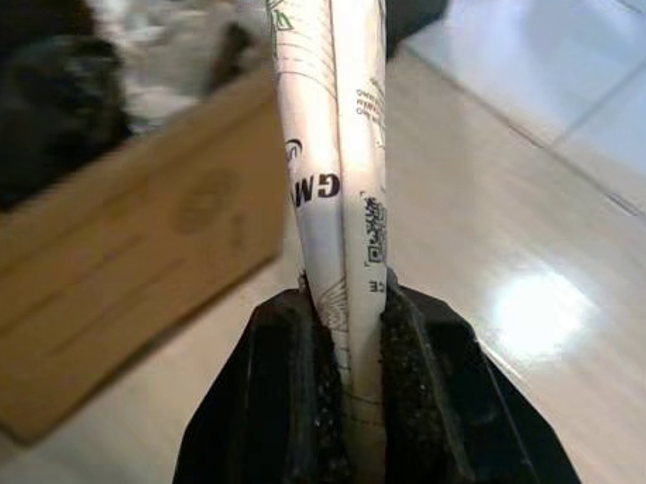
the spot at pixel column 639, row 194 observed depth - 975 mm
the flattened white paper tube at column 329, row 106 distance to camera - 86 mm
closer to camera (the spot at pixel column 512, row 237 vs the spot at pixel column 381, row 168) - the spot at pixel column 381, row 168
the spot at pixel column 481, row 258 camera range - 865 mm
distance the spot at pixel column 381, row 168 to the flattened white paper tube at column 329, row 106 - 12 mm
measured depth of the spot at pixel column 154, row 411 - 682 mm
